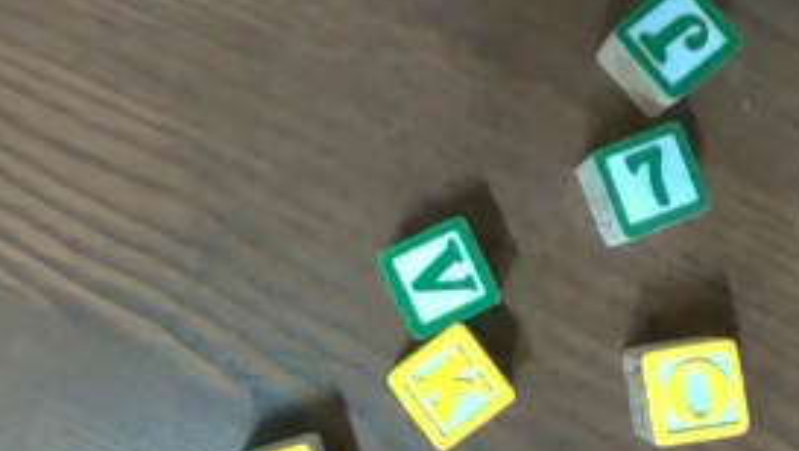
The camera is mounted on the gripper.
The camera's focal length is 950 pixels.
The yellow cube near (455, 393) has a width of 2.9cm.
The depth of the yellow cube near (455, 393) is 29.9cm.
